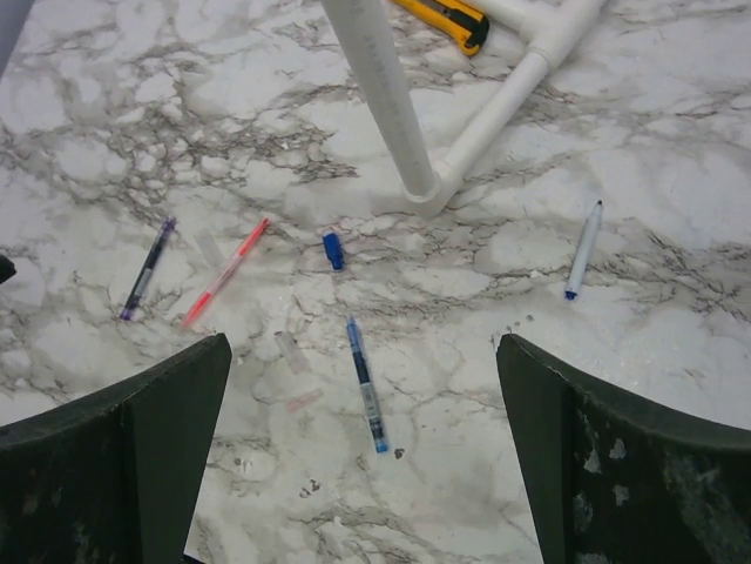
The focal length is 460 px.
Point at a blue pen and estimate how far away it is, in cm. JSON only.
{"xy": [366, 387], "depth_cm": 39.1}
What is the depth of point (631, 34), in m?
0.41
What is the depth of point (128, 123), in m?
0.54
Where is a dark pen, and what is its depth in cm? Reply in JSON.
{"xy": [168, 226], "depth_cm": 49.1}
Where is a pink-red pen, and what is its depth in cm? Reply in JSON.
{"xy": [236, 259], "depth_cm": 45.5}
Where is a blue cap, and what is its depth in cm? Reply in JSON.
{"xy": [332, 246], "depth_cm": 42.6}
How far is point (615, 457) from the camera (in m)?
0.07
